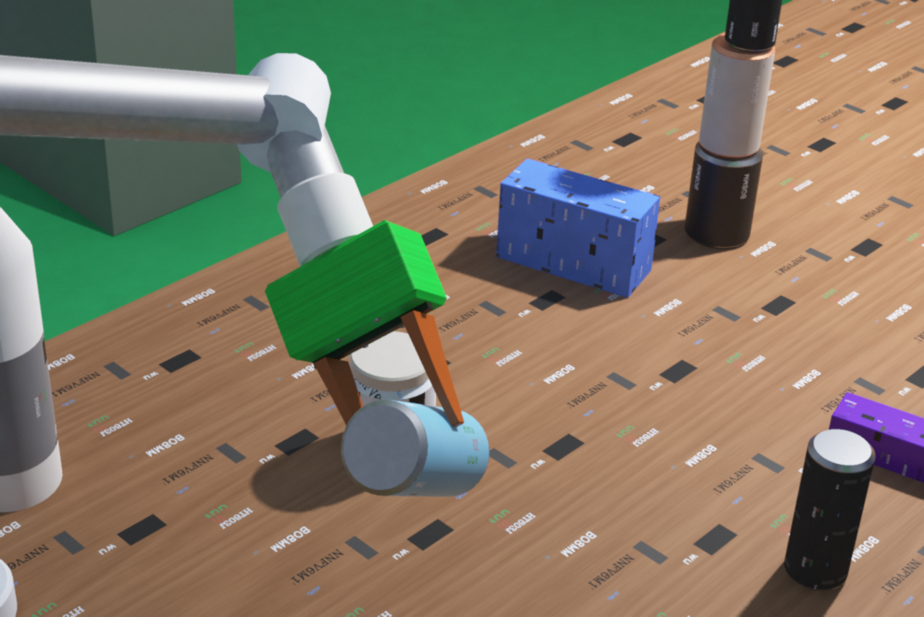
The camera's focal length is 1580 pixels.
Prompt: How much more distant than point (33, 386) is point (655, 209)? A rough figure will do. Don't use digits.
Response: thirty-six centimetres

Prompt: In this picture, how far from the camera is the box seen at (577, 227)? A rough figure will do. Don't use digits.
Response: one hundred sixty-five centimetres

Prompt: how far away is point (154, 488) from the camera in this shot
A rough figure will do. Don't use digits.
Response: one hundred thirty-eight centimetres

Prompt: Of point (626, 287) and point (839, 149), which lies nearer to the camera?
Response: point (626, 287)

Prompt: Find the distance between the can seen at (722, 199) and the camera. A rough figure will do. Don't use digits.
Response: one hundred seventy-two centimetres

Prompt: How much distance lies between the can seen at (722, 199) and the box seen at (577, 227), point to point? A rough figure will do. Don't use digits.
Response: eighteen centimetres

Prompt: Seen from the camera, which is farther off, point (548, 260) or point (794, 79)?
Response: point (794, 79)

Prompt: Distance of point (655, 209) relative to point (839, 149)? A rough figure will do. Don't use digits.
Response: forty-one centimetres

